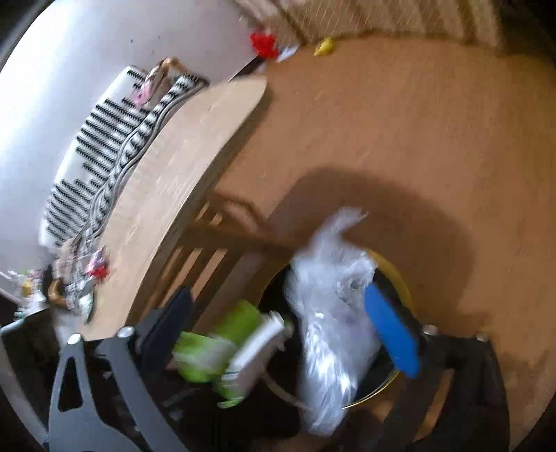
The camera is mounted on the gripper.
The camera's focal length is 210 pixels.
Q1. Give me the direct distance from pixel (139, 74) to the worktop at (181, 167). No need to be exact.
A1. 1.50 meters

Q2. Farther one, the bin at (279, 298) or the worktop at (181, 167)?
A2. the bin

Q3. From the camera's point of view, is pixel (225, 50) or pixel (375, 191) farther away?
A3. pixel (225, 50)

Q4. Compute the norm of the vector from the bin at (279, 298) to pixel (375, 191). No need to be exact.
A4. 0.45 meters

